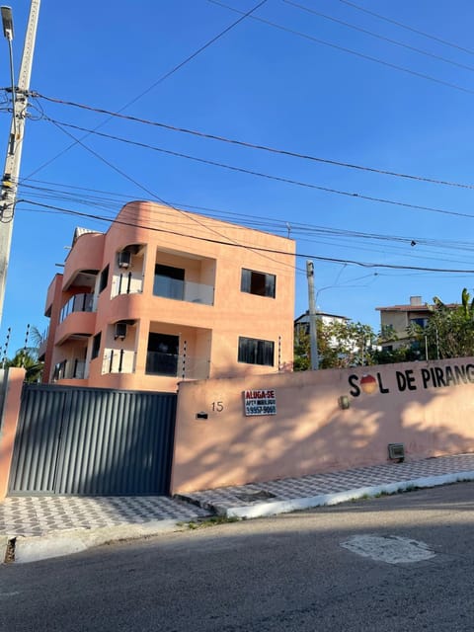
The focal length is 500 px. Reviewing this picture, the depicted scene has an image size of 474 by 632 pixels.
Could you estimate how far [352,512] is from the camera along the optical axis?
805 cm

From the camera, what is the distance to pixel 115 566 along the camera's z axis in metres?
5.78

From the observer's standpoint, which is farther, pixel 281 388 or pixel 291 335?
pixel 291 335

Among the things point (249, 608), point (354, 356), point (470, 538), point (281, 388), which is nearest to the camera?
point (249, 608)

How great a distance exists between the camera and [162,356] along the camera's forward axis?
20750 mm

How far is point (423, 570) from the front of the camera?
191 inches

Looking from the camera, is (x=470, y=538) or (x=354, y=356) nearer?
(x=470, y=538)

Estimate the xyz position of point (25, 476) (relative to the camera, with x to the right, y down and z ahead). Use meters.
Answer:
(-4.10, 3.11, 9.60)

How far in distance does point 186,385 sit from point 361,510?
4380mm

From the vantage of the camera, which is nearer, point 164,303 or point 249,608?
point 249,608

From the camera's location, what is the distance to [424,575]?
185 inches

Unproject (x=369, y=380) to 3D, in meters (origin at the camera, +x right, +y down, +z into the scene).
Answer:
(3.34, 1.63, 12.46)

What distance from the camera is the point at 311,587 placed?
453 cm

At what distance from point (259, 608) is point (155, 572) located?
171cm

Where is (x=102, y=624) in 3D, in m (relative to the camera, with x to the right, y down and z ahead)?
(-1.08, 2.47, 3.97)

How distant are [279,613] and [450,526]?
3592 mm

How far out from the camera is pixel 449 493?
9125mm

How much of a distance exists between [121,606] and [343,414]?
27.7 ft

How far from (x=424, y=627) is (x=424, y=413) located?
33.0ft

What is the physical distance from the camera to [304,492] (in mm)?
9664

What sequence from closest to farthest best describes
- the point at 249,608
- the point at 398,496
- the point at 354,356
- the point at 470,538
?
the point at 249,608 → the point at 470,538 → the point at 398,496 → the point at 354,356

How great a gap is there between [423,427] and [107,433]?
315 inches

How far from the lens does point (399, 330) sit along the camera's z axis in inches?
1663
